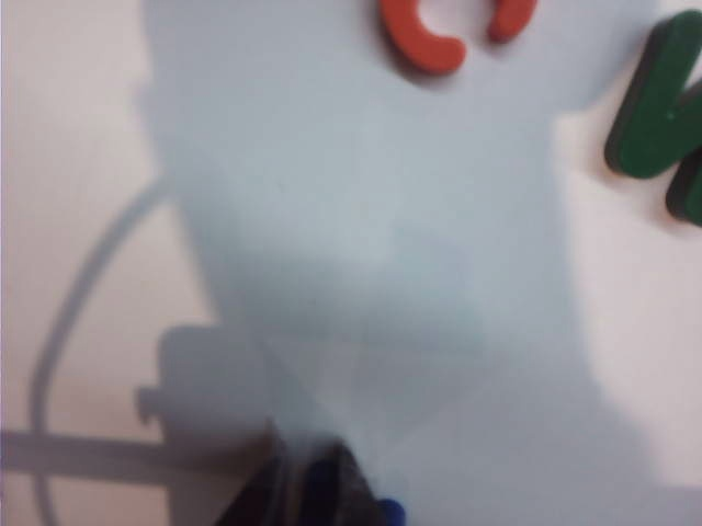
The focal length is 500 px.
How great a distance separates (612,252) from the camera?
8.6 cm

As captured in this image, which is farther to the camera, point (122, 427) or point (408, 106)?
point (122, 427)

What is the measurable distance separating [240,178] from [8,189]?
4.5 centimetres

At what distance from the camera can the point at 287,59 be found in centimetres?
8.3

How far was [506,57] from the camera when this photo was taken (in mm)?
80

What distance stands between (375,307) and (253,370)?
0.028m

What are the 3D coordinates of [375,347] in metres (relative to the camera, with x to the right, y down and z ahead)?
(0.003, 0.016, 0.095)

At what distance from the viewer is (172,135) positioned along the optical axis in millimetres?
88

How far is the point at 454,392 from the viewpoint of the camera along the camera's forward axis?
0.313ft

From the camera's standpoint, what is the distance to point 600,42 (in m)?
0.078

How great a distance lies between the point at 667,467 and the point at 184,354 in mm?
96

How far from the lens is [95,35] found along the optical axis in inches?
3.36

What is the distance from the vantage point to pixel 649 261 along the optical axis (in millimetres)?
86

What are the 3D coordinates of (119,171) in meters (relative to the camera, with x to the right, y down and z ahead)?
(-0.043, -0.016, 0.091)

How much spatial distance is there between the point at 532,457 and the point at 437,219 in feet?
0.166

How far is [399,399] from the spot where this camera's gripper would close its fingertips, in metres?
0.020

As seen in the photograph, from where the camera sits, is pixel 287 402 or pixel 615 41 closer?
pixel 615 41

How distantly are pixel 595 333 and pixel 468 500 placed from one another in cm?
4.2

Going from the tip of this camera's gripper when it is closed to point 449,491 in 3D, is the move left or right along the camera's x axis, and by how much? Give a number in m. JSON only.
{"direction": "right", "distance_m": 0.027}

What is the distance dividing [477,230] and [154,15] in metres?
0.066

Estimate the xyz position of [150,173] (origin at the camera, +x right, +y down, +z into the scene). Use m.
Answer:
(-0.037, -0.016, 0.091)

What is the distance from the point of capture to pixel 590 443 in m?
0.095

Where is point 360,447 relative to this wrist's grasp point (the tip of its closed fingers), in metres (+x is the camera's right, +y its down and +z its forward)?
(0.010, 0.000, 0.005)
